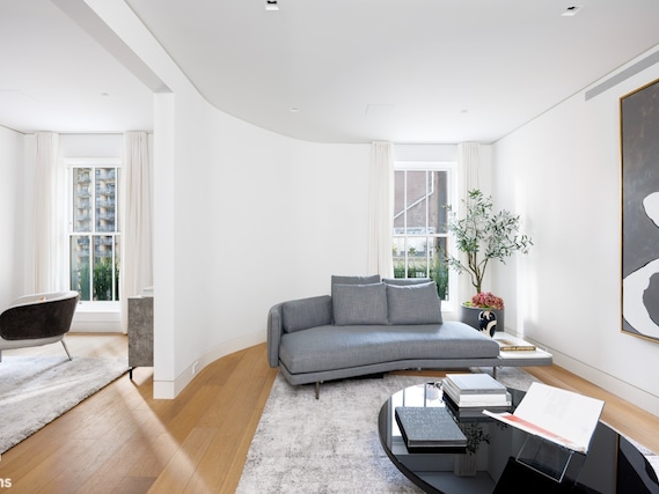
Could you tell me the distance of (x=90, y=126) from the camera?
5.03 m

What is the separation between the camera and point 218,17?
2.46 metres

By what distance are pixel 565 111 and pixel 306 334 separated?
3.56 m

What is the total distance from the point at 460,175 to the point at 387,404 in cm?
417

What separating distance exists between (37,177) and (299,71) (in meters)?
4.44

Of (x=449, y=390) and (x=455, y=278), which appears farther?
(x=455, y=278)

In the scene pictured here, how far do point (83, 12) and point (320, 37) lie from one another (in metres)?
1.48

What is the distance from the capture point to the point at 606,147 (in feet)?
10.7

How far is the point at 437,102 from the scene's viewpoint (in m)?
3.95

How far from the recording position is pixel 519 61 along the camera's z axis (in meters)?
3.04

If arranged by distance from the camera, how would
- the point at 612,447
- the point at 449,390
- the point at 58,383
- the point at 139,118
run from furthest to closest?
the point at 139,118 > the point at 58,383 > the point at 449,390 > the point at 612,447

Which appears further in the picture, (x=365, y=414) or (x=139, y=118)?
(x=139, y=118)

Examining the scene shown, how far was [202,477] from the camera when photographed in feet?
6.71

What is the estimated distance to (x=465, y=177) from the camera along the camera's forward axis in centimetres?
549

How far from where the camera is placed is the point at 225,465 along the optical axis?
2.16m

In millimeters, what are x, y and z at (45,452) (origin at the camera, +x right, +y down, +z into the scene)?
(-1821, 1325, 2323)

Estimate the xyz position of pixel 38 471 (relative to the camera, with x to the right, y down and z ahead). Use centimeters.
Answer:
(-171, 132, 213)

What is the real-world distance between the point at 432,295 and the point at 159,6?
3.57 m

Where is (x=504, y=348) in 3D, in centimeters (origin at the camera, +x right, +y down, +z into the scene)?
(173, 101, 356)

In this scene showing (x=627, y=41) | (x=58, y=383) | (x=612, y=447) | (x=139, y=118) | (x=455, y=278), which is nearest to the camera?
(x=612, y=447)

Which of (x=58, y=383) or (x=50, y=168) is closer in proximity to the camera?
(x=58, y=383)

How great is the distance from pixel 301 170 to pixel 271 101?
158cm

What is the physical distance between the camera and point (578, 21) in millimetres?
2462
